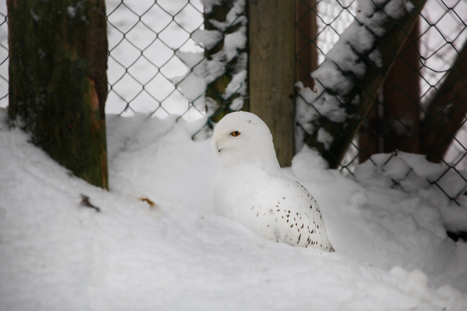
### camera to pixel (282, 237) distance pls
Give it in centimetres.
About 78.8 centimetres.

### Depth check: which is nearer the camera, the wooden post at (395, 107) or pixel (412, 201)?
Should be pixel (412, 201).

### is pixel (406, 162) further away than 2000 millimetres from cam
No.

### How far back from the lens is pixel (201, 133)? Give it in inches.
Its depth is about 44.8 inches.

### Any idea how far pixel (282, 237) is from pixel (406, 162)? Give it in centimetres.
The distance is about 53.0 centimetres.

